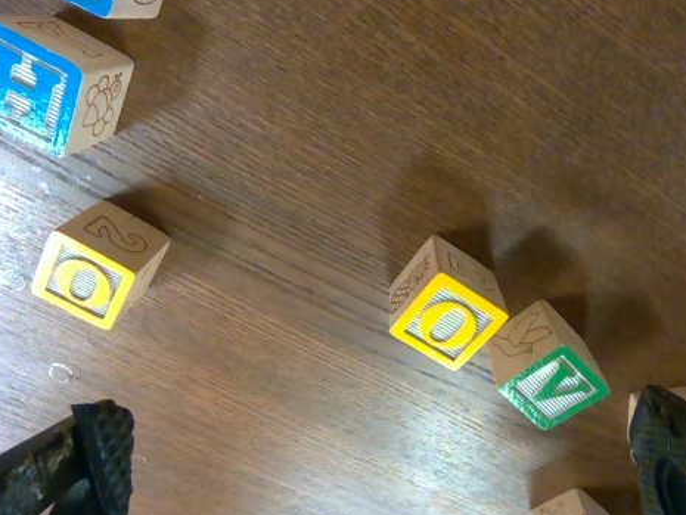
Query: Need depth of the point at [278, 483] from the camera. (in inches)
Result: 10.0 in.
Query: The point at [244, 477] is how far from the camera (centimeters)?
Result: About 25.6 cm from the camera.
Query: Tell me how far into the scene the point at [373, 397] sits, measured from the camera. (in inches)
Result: Maybe 8.7 in.
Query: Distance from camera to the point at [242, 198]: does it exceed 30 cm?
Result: no
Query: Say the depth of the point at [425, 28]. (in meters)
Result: Somewhere near 0.150 m.
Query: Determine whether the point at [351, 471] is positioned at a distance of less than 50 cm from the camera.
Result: yes
